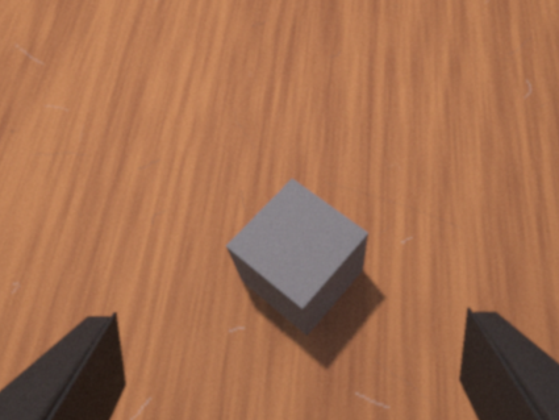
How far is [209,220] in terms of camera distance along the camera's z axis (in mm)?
170

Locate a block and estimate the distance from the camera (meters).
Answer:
(299,254), 0.134 meters

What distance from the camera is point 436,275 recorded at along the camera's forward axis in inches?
6.09

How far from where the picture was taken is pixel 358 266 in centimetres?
14.9

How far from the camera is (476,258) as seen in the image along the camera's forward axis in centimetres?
15.6

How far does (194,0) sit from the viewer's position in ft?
0.71

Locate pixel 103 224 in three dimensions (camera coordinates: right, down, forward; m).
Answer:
(-0.056, 0.005, 0.173)

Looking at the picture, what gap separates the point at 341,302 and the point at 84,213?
0.09m

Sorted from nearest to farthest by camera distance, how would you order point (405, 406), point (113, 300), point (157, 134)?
point (405, 406), point (113, 300), point (157, 134)

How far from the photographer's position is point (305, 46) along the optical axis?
200 millimetres

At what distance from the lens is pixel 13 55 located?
0.21 meters

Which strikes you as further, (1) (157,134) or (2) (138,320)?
(1) (157,134)

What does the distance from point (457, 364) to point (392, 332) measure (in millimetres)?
19

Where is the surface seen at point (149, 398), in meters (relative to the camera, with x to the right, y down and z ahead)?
(-0.035, 0.051, 0.146)

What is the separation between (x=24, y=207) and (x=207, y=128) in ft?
0.21

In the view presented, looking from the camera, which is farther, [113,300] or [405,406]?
[113,300]

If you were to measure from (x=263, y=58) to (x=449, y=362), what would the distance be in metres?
0.12

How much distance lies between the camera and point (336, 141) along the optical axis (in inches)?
7.07
